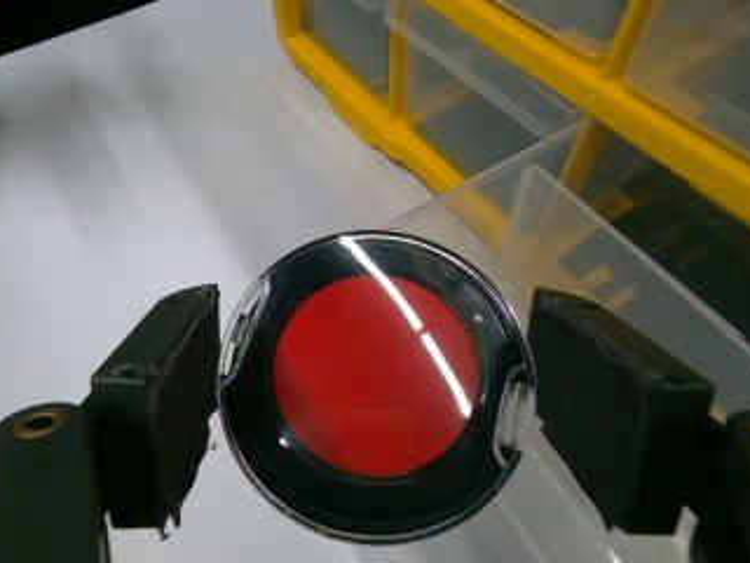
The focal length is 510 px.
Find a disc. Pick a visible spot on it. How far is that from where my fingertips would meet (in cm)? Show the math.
Where the fingertips would meet: at (363, 311), depth ≈ 11.2 cm
Disc: at (376, 381), depth ≈ 8.5 cm
Ahead = object depth − fingertip depth = 8.5 − 11.2 = -2.7 cm
Right of the fingertips ≈ 0.0 cm
Down from the fingertips ≈ 1.0 cm
Straight-line distance = √(ahead² + right² + down²) = √((-2.7)² + 0.0² + 1.0²) = 2.9 cm
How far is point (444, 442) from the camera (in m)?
0.082
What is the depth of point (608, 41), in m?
0.171
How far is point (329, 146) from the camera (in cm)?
34.5
